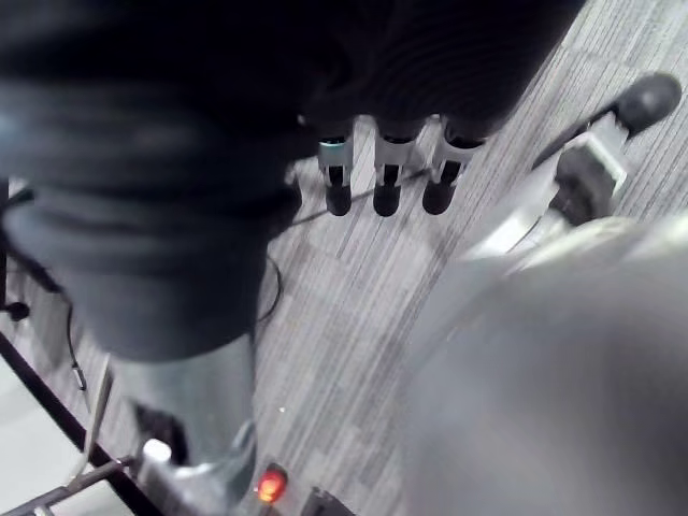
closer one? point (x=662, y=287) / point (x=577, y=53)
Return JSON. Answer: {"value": "point (x=662, y=287)"}
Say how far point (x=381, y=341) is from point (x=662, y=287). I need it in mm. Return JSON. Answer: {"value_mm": 558}
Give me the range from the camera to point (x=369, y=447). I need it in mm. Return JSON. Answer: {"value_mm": 667}
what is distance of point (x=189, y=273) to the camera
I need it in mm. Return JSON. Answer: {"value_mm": 70}
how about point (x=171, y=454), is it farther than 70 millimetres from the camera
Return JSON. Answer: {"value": true}
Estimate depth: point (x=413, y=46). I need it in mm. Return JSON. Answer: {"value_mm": 62}
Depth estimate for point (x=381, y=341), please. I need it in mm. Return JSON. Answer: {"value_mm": 651}
